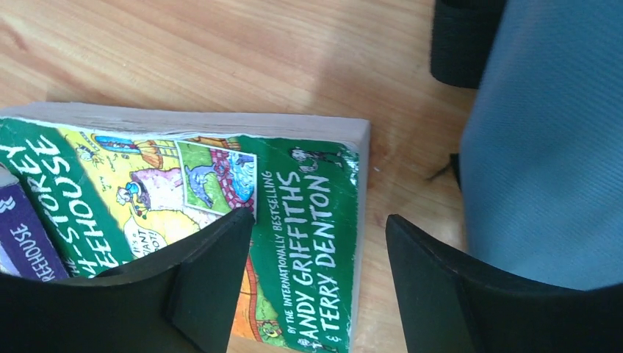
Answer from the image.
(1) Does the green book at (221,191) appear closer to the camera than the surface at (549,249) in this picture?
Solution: No
